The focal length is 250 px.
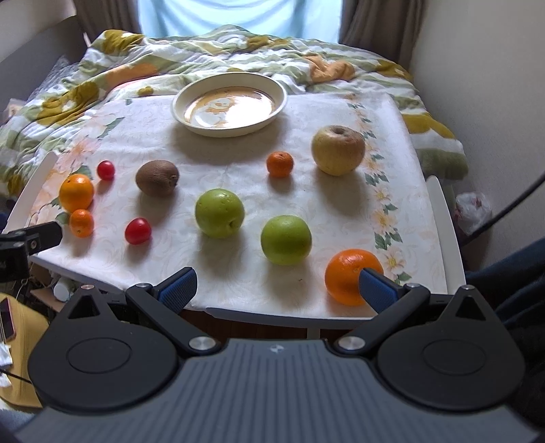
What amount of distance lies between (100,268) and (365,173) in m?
0.366

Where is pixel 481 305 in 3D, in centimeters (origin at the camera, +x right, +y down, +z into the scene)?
(7.1, 3.3, 6.1)

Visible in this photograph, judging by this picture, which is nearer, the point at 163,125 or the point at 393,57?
the point at 163,125

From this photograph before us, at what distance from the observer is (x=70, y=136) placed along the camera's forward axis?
2.212ft

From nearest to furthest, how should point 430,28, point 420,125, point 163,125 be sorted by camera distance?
1. point 163,125
2. point 420,125
3. point 430,28

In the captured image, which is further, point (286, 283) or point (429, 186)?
point (429, 186)

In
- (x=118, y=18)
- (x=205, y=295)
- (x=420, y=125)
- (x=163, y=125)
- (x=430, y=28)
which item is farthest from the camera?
(x=118, y=18)

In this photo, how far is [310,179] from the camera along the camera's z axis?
0.330m

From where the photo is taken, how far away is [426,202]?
11.84 inches

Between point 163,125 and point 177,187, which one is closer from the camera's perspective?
point 177,187

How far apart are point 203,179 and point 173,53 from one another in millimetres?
858

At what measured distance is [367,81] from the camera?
0.852 m

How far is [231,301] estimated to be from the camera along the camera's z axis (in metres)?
0.235

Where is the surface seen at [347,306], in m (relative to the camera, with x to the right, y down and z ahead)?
(0.071, 0.096, 0.234)

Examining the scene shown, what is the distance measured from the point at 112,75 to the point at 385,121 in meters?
1.022

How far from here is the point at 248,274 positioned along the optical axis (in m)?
0.253

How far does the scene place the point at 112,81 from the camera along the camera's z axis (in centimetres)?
78.8

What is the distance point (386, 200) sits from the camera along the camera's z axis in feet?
1.024

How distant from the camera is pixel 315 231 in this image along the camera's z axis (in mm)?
285

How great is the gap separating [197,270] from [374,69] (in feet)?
3.572

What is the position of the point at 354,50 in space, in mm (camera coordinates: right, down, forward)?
(407, -816, 1078)

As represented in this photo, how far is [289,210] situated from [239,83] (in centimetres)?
30.1

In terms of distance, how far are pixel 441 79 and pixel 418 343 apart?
1.216 m
